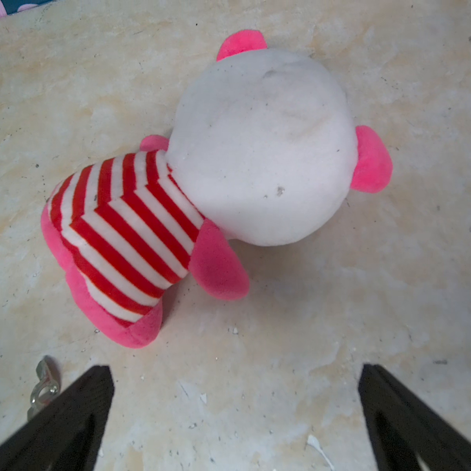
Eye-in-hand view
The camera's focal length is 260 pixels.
fingers to the plush toy at pixel (x=207, y=184) forward along the tool axis = 7 cm
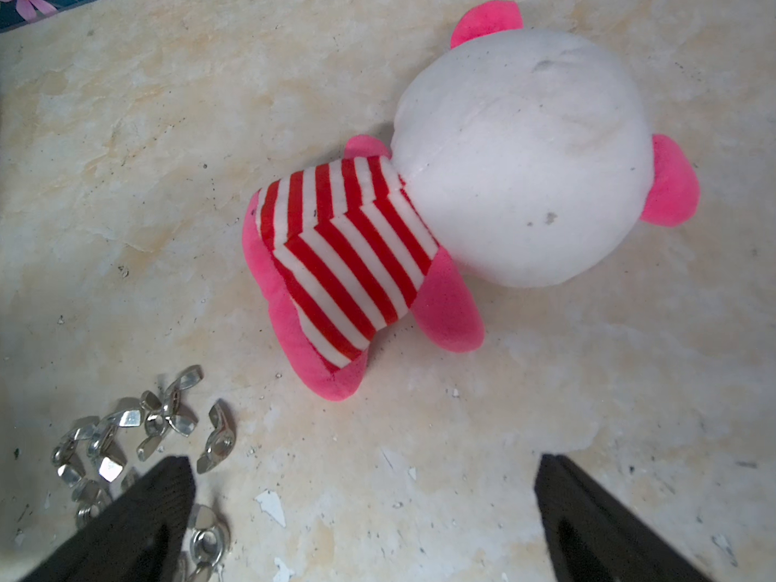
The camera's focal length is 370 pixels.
fingers to the striped plush at pixel (x=493, y=174) forward along the tool axis = 8 cm
